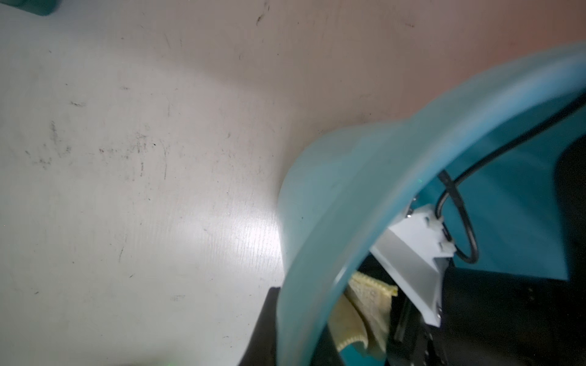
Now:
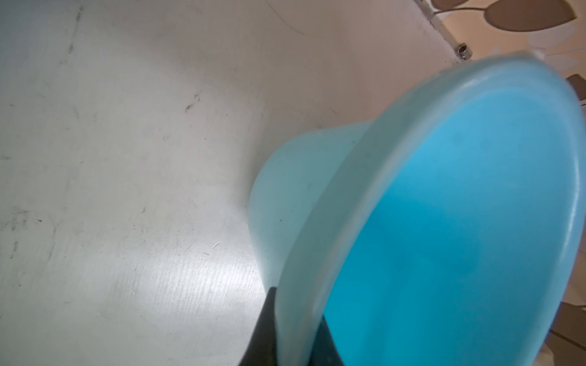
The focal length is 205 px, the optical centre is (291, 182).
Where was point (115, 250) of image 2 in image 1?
[210, 173]
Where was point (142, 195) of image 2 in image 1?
[226, 120]
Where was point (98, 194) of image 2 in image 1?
[192, 119]
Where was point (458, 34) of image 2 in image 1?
out of view
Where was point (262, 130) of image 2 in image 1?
[337, 37]
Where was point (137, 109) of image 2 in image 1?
[214, 28]
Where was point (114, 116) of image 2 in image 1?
[196, 38]
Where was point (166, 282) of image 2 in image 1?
[253, 207]
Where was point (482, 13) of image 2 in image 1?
out of view
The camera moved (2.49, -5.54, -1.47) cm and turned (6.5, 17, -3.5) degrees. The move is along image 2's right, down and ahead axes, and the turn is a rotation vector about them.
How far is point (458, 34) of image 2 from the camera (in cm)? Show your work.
Same point in image 1: out of view, so can't triangulate
Depth ≈ 38.1 cm
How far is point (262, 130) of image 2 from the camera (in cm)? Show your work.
Same point in image 1: (337, 37)
Lens distortion: small, but non-square pixels can throw off triangulation
Depth ≈ 24.5 cm
